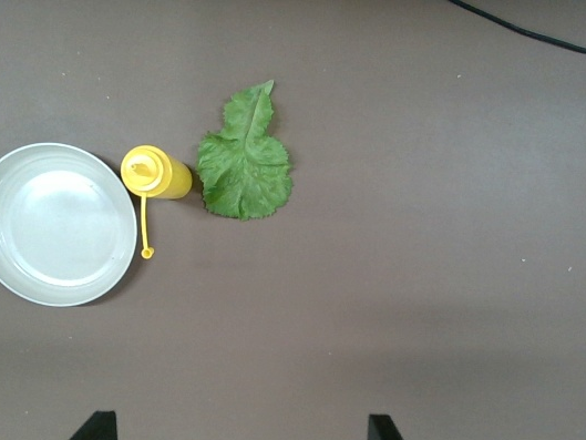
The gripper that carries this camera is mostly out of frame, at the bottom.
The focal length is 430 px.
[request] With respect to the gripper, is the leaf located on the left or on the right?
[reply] left
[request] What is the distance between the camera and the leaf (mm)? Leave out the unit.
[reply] 523
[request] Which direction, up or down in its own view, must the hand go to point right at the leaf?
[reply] up
